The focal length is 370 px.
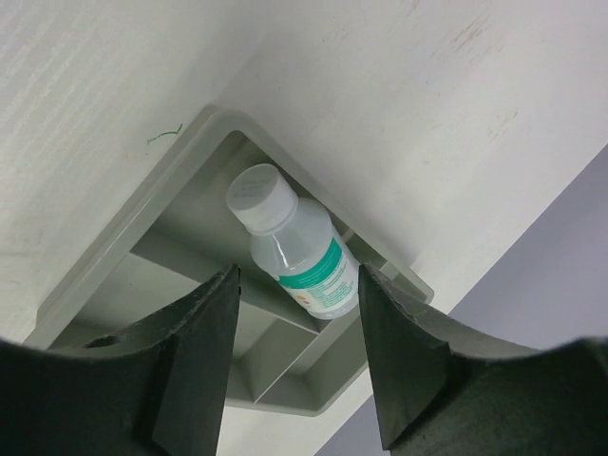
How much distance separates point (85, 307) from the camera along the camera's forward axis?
18.6cm

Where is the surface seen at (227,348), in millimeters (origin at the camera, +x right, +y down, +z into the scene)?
(-25, 39, 120)

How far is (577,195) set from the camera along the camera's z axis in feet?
1.43

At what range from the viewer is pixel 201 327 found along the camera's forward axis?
89 mm

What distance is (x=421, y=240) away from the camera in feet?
1.01

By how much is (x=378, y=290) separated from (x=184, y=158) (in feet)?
0.28

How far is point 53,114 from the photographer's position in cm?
13.9

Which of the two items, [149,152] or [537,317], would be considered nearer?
[149,152]

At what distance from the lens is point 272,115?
0.601 feet

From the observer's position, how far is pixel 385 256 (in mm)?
234

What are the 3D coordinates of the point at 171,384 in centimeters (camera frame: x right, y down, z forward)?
(-2.5, 2.9, 6.9)

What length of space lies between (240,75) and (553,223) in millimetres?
431

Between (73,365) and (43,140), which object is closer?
(73,365)

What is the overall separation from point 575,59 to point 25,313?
39.6 centimetres

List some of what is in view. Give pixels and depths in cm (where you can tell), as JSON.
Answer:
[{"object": "grey tray", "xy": [191, 181]}, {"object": "translucent bottle", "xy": [295, 257], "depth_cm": 18.1}]

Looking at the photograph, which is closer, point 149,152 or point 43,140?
point 43,140

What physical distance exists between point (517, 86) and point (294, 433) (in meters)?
0.38

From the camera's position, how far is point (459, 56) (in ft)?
0.73
